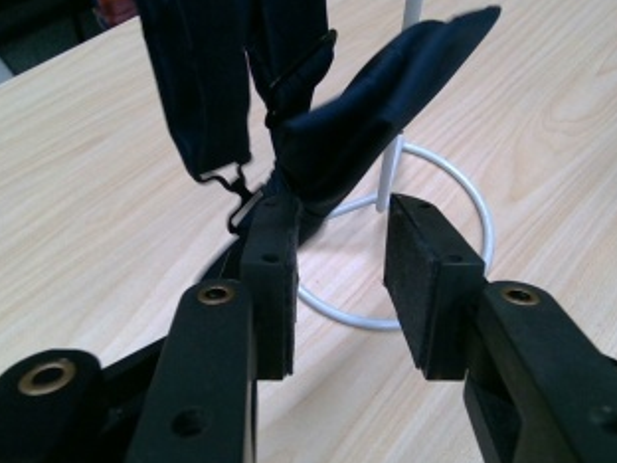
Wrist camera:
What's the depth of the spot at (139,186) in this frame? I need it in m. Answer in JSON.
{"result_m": 0.288}
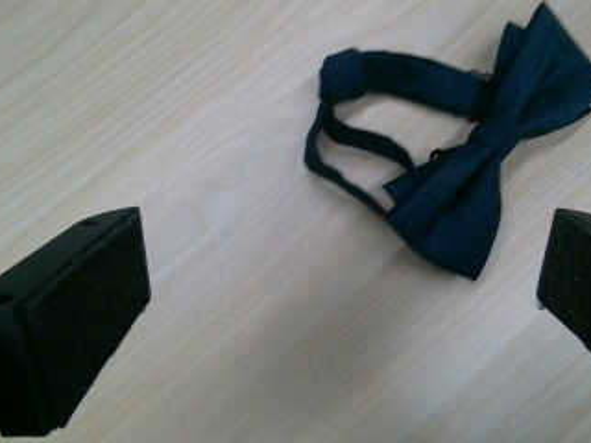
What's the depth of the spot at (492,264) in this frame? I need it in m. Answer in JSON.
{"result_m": 0.171}
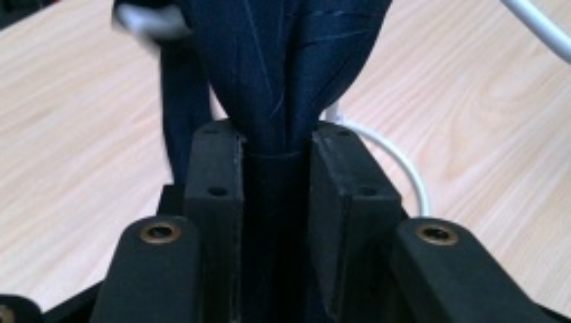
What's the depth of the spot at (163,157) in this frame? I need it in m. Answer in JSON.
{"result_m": 0.328}
